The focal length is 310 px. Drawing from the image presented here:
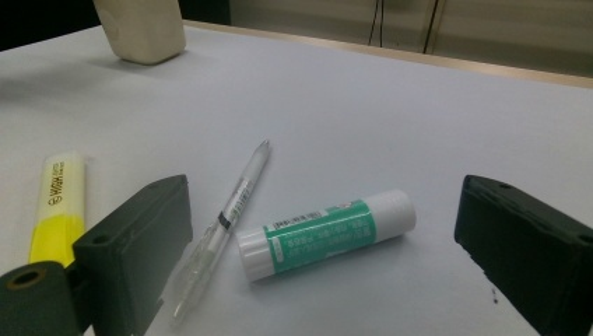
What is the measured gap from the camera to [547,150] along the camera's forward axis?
0.238 metres

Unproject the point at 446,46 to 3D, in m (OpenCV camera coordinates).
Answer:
(0.673, -0.538, 1.347)

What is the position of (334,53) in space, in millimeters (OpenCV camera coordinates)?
(53, -156, 416)

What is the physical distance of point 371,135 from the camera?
0.854 feet

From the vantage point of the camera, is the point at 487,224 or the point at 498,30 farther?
the point at 498,30

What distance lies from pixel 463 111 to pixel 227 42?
0.347 m

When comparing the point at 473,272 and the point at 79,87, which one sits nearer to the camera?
the point at 473,272

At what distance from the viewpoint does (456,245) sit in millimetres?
171

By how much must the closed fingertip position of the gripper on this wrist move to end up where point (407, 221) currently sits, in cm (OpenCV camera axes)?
(5.2, 2.3, 5.3)

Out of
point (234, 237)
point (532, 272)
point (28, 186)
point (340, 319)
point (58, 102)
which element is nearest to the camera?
point (532, 272)

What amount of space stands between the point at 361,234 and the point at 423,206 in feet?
0.203

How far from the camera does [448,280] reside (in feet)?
0.508

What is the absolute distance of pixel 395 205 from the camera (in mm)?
164

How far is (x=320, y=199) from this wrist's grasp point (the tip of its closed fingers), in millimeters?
91

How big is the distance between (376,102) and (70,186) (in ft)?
0.868

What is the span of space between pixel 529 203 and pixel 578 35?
5.117ft

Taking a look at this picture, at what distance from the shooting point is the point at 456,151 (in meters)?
0.239

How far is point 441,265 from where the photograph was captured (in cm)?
16.2

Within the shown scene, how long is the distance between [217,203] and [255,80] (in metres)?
0.197

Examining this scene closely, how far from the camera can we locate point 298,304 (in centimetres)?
14.7

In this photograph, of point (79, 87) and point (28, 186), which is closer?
point (28, 186)

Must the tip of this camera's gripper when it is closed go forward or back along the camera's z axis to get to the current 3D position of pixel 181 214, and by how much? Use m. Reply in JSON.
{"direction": "back", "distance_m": 0.026}

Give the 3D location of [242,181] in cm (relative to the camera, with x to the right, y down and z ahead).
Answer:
(-3.7, 0.9, 20.9)

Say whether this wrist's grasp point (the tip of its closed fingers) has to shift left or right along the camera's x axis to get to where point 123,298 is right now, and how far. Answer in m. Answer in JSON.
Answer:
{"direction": "left", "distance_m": 0.044}

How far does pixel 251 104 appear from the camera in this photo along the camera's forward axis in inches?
12.16

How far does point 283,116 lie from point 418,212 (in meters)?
0.152

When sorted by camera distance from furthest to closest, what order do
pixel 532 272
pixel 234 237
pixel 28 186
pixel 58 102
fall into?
1. pixel 58 102
2. pixel 28 186
3. pixel 234 237
4. pixel 532 272
